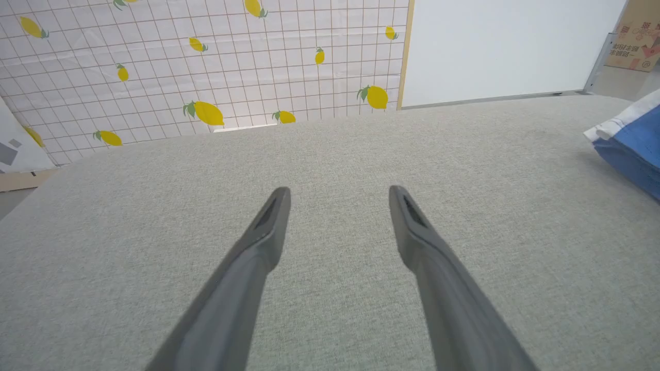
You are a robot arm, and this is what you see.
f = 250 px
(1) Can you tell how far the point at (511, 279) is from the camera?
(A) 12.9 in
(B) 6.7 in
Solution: B
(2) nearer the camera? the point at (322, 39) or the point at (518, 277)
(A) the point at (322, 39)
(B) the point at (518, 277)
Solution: B
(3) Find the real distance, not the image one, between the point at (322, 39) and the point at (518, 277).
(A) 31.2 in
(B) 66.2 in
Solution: A
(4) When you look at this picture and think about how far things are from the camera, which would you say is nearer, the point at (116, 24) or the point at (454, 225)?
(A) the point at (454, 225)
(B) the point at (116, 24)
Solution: A
